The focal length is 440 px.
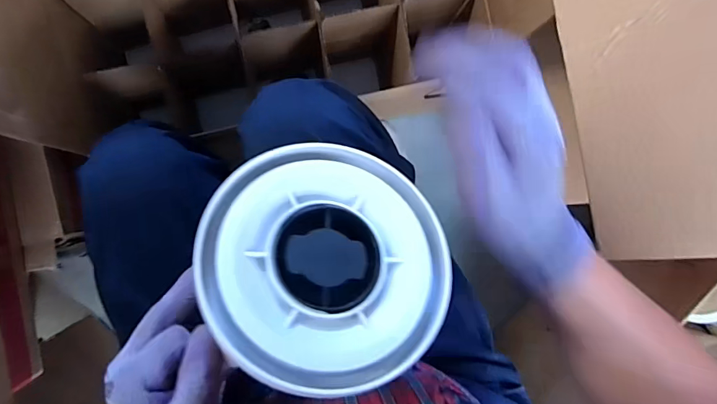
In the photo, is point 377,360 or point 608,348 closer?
point 377,360

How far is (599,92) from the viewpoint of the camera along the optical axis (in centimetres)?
39.6

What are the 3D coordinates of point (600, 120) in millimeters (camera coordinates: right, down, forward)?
(208, -70, 402)

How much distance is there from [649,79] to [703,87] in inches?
1.42

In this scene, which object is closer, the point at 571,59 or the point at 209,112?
the point at 571,59

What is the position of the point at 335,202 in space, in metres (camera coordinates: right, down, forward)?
(-0.013, 0.000, 0.241)

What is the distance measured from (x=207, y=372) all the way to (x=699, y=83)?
1.389ft

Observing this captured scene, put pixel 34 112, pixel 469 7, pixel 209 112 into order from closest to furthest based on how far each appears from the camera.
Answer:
pixel 34 112, pixel 469 7, pixel 209 112

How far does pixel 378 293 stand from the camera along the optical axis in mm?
228

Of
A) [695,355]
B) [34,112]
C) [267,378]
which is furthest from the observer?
[34,112]

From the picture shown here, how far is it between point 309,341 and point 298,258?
1.63 inches

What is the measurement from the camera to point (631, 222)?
0.404 m

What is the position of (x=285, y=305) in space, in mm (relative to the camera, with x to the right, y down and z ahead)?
(-37, 52, 215)

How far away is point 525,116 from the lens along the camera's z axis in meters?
0.257

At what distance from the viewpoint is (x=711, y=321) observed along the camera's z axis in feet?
2.855

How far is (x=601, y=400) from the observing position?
347 mm

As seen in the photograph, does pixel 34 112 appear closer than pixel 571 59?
No

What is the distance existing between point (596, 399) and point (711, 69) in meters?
0.269

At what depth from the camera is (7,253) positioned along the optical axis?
1.534 feet

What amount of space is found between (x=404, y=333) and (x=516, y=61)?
6.57 inches

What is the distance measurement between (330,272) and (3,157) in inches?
19.00

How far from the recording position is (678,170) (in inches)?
15.28

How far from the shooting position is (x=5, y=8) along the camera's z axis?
444 millimetres
